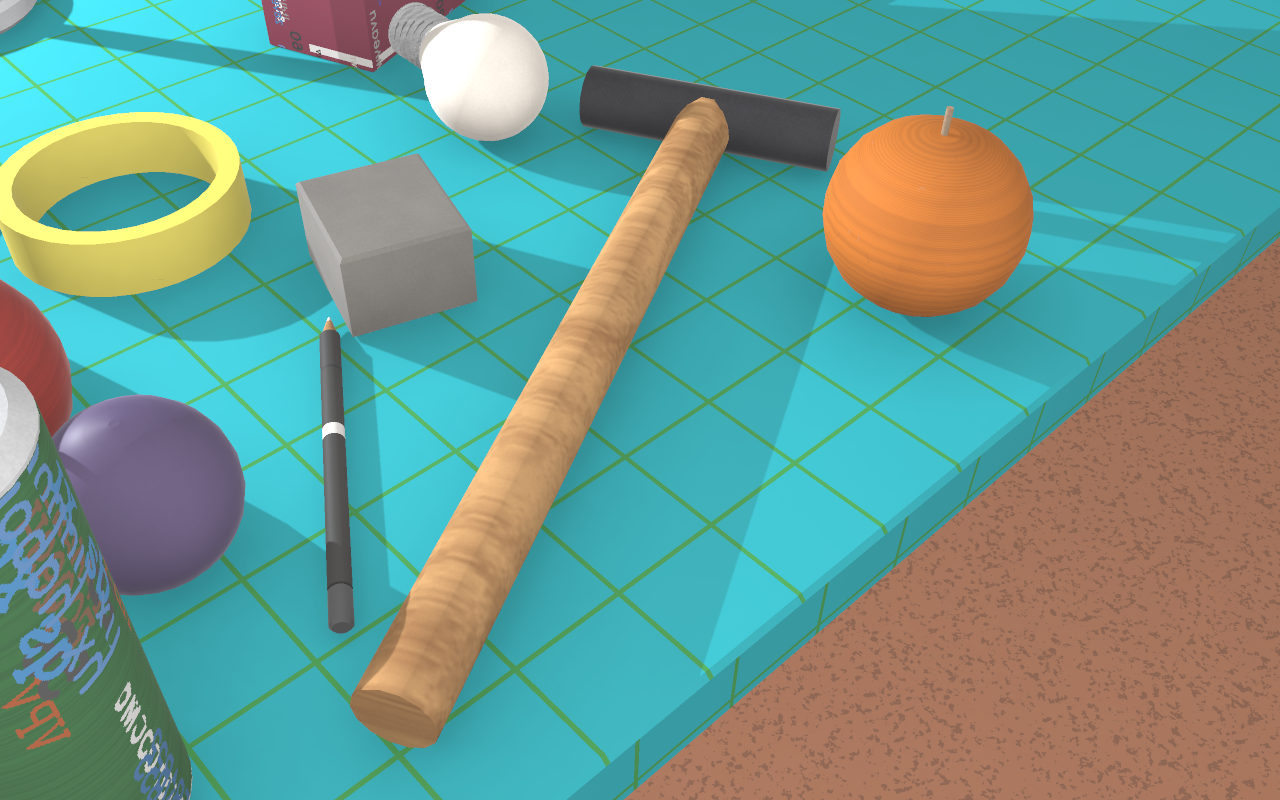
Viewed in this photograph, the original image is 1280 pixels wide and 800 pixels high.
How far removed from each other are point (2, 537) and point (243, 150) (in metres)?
0.345

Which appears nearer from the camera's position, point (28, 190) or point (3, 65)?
point (28, 190)

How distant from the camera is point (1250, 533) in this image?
1191 mm

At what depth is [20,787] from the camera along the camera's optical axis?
25.6 centimetres

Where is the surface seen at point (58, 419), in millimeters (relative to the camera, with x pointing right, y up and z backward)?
(-174, -6, -368)

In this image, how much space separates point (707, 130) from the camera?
50.9cm

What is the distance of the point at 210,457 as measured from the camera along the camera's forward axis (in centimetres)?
34.0

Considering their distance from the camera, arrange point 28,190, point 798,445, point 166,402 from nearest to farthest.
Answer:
point 166,402, point 798,445, point 28,190

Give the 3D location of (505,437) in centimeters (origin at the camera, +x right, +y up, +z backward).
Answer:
(-4.1, -1.1, -37.8)

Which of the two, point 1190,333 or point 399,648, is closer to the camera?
point 399,648

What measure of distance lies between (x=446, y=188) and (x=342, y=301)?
0.314 ft

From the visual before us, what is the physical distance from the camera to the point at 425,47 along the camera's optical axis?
1.736ft

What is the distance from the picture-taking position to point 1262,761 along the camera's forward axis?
1.012 meters

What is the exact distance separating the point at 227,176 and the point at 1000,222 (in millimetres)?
288

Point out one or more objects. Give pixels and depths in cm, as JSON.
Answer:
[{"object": "hammer", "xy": [570, 381], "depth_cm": 39.5}, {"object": "pen", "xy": [335, 485], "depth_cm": 38.4}]

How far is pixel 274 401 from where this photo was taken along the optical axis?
1.380ft

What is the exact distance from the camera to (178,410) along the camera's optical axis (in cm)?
34.4

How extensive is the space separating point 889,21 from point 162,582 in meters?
0.464
